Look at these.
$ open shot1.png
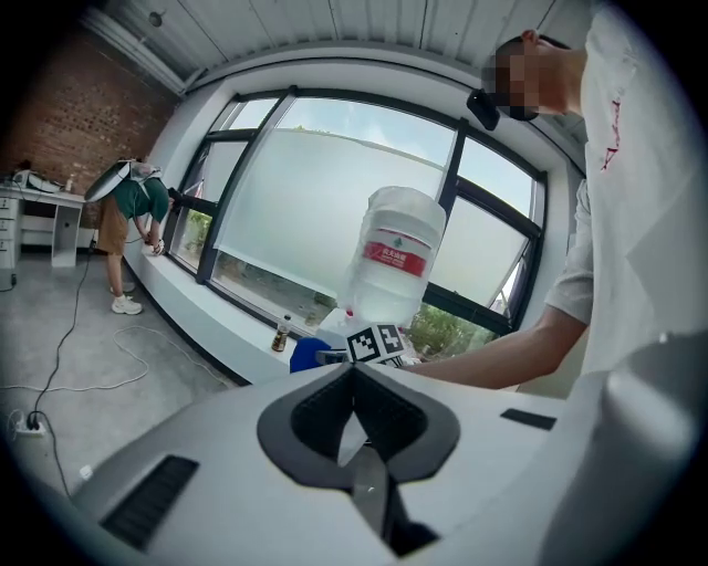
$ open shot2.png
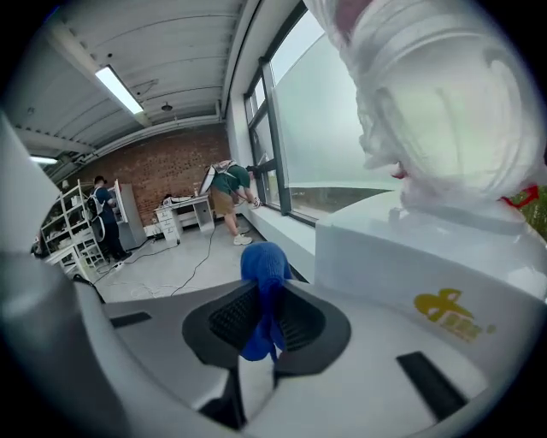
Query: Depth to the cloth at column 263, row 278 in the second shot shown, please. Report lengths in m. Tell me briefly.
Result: Roughly 0.091 meters.
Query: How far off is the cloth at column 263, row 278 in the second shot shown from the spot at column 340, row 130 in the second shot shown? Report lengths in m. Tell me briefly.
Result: Estimated: 1.044 meters.
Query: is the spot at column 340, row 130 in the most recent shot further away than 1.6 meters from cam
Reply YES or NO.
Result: NO.
